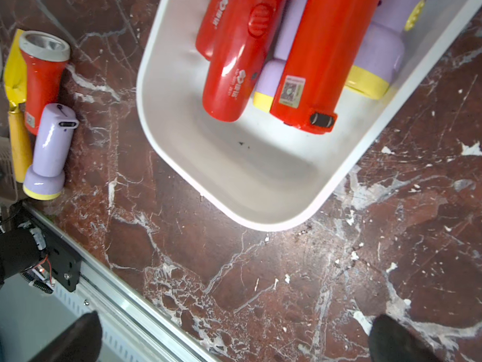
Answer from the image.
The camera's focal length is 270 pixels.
The axial distance from the jaws to the yellow-handled spatula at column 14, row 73 is 30.6cm.
The white storage box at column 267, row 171 sits 16.3cm from the gripper's fingertips.
Centering the tool tip on the yellow-handled spatula calls for a sideways translation of 28.7cm to the left.
